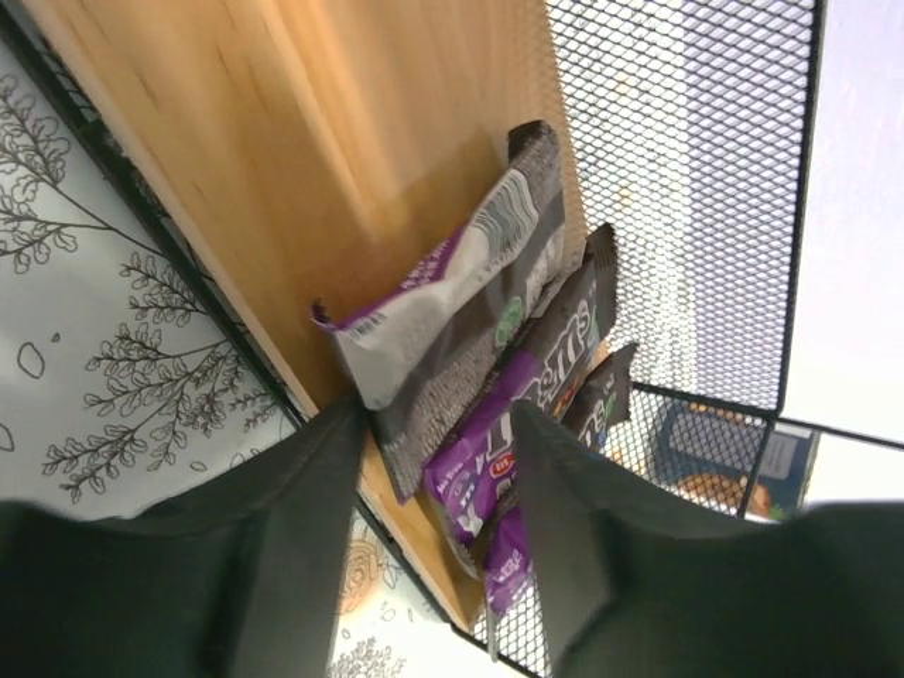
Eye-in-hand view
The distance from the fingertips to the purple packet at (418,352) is 0.02 metres.
